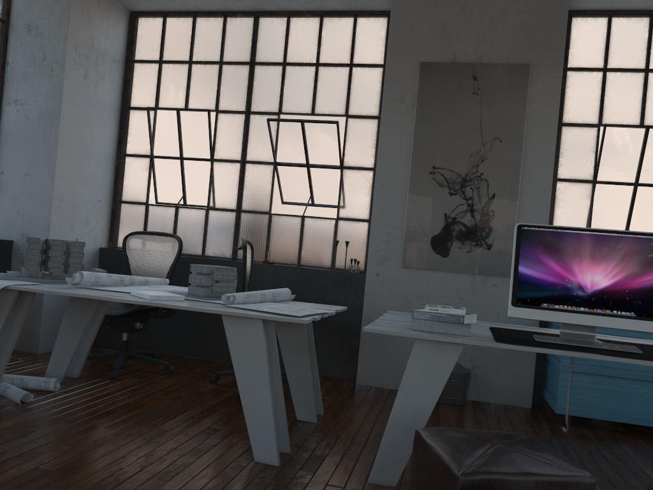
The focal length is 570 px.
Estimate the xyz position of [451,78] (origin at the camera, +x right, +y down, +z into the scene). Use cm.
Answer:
(98, -144, 445)

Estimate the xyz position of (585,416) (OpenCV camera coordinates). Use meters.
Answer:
(1.75, 1.05, 3.82)

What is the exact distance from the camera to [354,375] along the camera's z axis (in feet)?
15.6

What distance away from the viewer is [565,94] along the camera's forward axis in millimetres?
4588

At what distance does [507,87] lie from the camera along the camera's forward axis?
436 centimetres

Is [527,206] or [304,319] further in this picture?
[527,206]

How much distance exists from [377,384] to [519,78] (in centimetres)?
263

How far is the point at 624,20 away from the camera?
177 inches

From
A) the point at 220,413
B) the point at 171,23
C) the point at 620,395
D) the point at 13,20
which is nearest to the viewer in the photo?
the point at 220,413

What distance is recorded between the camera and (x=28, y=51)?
15.3 feet

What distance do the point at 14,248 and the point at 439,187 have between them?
3.51 m

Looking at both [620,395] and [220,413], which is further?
[620,395]

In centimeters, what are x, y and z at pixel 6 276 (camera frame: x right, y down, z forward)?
(-187, 9, 330)

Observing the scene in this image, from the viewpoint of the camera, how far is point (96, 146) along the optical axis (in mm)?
5093

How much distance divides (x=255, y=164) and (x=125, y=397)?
2.42 m

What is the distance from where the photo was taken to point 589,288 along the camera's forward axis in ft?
8.90

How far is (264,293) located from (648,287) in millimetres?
1998

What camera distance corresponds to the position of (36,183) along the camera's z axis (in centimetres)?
464

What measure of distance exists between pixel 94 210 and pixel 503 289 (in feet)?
11.9

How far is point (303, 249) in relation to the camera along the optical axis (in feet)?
16.5

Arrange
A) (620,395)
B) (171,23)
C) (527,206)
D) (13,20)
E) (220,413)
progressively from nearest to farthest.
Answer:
(220,413) < (620,395) < (527,206) < (13,20) < (171,23)

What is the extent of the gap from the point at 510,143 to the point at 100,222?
12.0 feet
